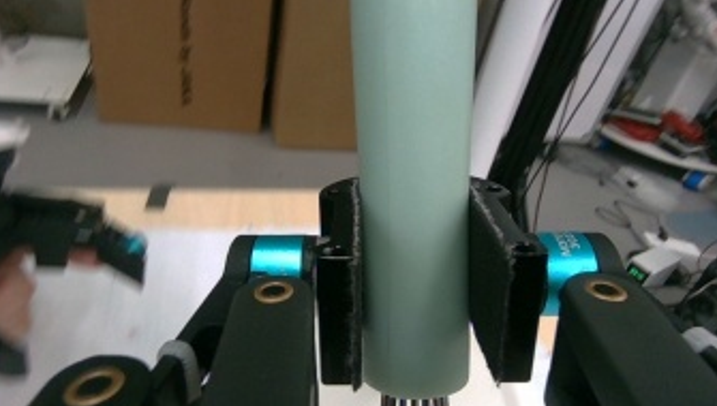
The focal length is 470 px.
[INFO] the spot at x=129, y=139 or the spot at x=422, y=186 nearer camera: The spot at x=422, y=186
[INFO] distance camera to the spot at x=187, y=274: 43.5 cm
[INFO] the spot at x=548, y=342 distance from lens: 44.4 cm
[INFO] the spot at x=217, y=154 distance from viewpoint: 176.6 cm
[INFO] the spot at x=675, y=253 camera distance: 162.3 cm
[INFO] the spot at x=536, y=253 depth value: 7.5 cm
